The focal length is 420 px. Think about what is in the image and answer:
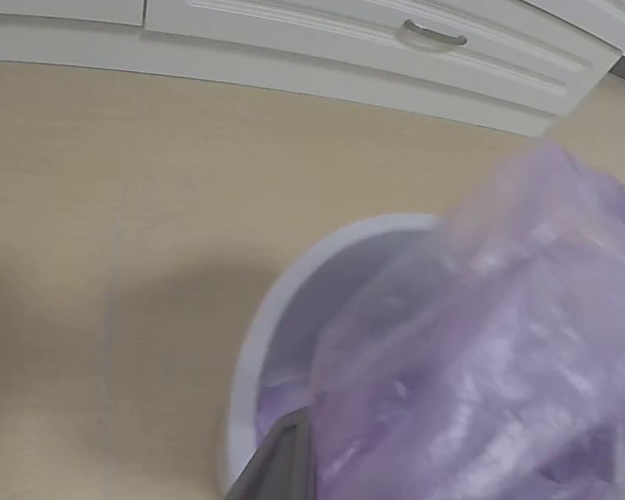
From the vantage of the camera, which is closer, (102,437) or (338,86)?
(102,437)

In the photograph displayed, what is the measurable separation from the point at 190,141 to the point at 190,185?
72 millimetres

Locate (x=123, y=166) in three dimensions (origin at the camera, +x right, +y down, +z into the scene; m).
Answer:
(-0.227, -0.097, 0.468)

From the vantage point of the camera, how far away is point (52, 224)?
40.3 cm

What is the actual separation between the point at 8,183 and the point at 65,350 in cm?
20.8

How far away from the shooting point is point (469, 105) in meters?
0.704

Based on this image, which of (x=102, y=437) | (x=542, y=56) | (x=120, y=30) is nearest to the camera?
(x=102, y=437)

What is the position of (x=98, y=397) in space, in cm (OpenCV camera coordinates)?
(-19.0, 13.5, 34.3)

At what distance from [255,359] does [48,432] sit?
0.910 feet

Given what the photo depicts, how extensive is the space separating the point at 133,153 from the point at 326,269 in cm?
37.8

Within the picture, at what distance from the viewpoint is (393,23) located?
0.526 meters

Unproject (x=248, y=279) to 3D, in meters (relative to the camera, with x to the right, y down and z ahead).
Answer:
(-0.069, 0.033, 0.452)

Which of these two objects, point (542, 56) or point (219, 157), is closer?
point (219, 157)

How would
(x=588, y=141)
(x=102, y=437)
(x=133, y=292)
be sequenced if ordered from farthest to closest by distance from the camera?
(x=588, y=141), (x=133, y=292), (x=102, y=437)

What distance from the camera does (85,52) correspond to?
495 millimetres

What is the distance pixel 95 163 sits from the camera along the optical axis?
1.497 ft

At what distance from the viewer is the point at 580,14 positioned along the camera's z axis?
1.720 ft

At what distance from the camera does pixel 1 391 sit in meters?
0.312

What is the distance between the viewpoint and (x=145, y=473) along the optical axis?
32.5 centimetres

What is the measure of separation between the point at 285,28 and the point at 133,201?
11.86 inches

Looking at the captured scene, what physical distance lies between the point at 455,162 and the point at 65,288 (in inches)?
23.79

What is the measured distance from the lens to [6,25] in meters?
0.425

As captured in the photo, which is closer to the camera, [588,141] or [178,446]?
[178,446]
